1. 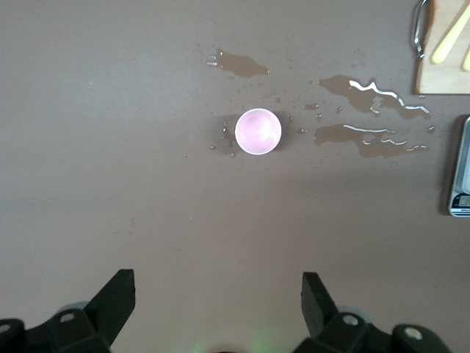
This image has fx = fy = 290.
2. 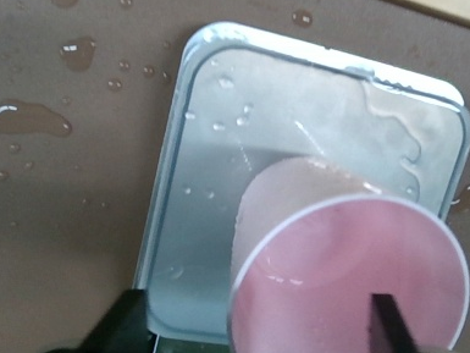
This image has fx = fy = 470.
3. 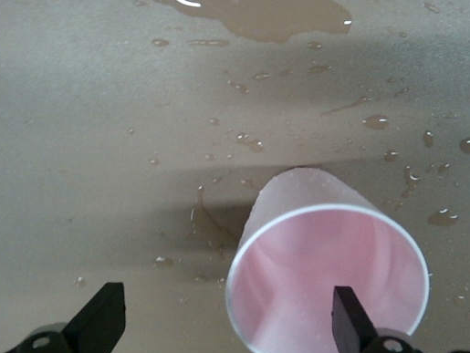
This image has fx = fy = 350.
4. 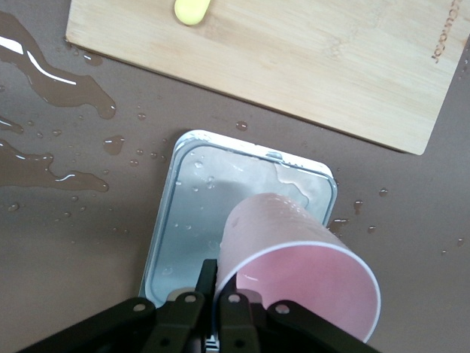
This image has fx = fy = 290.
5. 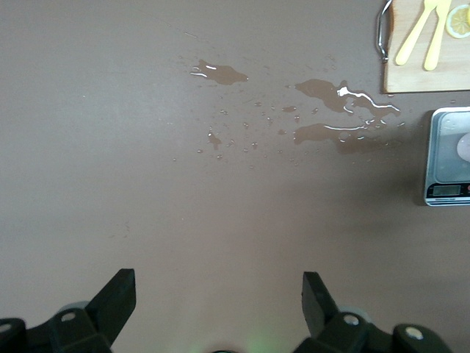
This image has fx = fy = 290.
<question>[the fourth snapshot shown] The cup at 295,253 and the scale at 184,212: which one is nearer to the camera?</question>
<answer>cup</answer>
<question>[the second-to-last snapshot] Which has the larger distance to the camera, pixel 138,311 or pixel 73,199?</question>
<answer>pixel 73,199</answer>
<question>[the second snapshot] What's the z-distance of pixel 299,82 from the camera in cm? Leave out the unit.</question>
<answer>20.5</answer>
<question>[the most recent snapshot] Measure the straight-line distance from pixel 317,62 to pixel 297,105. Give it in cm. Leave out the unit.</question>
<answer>9.1</answer>
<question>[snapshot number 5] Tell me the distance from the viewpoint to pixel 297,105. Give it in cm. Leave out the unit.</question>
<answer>58.4</answer>
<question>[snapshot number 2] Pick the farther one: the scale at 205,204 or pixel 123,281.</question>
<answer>pixel 123,281</answer>
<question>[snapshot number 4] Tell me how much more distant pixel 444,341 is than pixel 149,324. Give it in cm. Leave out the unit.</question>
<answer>27.1</answer>
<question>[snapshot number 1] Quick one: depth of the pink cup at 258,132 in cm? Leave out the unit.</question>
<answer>50.5</answer>
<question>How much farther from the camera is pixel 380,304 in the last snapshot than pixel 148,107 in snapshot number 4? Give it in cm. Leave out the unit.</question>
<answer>43.0</answer>
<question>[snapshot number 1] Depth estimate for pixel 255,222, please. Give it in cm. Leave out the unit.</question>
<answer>60.5</answer>
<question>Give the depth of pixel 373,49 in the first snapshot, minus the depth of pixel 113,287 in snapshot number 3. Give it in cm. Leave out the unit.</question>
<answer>36.9</answer>
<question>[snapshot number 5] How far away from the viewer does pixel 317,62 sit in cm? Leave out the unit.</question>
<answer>56.6</answer>
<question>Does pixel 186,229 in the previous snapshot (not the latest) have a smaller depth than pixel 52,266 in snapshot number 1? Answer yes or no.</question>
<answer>Yes</answer>
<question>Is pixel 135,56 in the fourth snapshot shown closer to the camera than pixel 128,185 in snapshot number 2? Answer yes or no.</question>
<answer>Yes</answer>
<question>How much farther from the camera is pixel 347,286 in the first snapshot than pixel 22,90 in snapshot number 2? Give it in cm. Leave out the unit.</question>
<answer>39.9</answer>
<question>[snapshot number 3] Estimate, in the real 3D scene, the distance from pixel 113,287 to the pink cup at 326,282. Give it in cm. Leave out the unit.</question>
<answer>11.0</answer>
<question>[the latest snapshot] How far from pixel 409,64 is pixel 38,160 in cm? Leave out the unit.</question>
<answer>79.3</answer>
